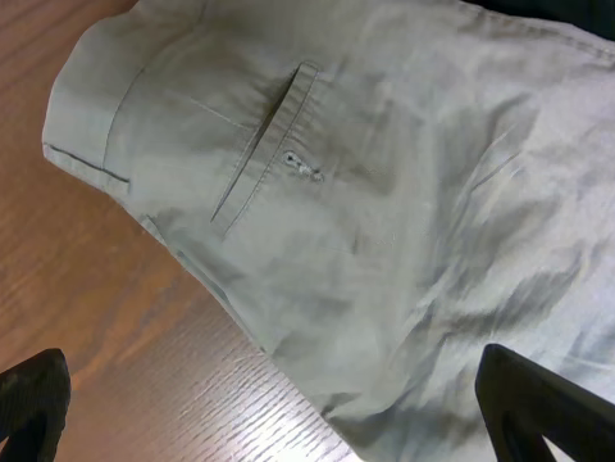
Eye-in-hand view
### distance from camera to the point at column 40, row 107? Tell me briefly.
26.5 cm or so.

### distance from camera to the point at column 377, row 122? Tell me briefly.
23.5 cm or so.

### distance from camera to the point at column 80, row 148? Tell me briefly.
21.6 cm or so.

### distance from camera to the point at column 167, row 25? Tell me briefly.
22.4 cm or so.

